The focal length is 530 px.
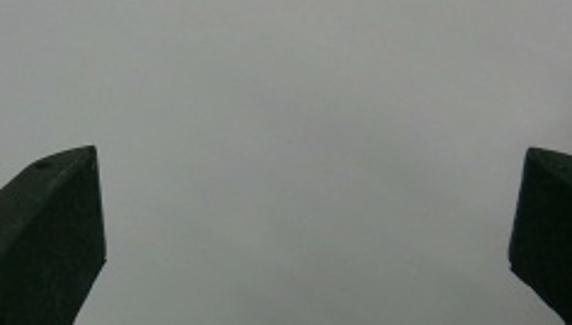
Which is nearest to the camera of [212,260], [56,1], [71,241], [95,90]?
[71,241]

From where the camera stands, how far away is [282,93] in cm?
20.6

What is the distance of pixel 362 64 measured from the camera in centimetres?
22.3

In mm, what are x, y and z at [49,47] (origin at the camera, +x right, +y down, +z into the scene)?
(-94, -46, 203)

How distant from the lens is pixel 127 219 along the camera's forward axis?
16.5cm

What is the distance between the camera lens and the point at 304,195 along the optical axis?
0.594ft

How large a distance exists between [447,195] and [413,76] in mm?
58

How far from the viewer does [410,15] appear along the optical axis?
24.6 centimetres

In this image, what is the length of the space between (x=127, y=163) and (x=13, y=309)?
114mm

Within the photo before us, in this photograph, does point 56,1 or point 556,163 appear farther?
point 56,1

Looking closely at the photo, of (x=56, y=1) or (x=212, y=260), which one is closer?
(x=212, y=260)

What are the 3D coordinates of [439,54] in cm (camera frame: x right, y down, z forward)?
(6.7, -4.8, 23.3)

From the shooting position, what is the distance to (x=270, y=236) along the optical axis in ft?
0.557

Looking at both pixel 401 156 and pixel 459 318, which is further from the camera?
pixel 401 156

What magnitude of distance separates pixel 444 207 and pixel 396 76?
0.206 ft

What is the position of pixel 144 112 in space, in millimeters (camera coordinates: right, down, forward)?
(-52, -18, 191)

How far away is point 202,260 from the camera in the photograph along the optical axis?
16.1cm

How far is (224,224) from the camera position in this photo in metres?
0.170

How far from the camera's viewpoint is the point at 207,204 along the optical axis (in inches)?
6.80

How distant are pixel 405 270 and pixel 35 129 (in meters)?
0.134

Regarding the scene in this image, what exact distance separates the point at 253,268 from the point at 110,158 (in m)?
0.062

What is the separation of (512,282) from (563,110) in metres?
0.090

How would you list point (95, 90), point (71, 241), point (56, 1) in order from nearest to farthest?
point (71, 241), point (95, 90), point (56, 1)
